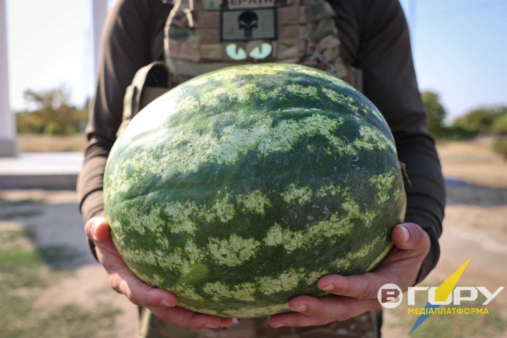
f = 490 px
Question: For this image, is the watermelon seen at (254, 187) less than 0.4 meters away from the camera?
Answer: No

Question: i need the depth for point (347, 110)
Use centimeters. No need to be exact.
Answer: 66 centimeters

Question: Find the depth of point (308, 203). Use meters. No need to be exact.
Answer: 0.58 meters

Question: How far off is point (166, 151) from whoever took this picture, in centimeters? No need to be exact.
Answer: 62 centimeters

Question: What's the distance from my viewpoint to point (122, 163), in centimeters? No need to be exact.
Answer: 65 centimeters

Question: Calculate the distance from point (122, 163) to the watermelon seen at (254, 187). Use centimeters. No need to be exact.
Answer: 19 centimeters

